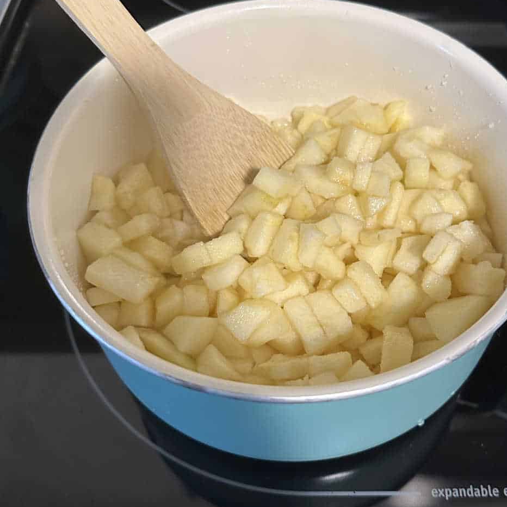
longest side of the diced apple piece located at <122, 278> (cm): 2.8
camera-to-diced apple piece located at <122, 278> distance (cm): 41.2
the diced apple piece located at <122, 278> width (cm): 1.3
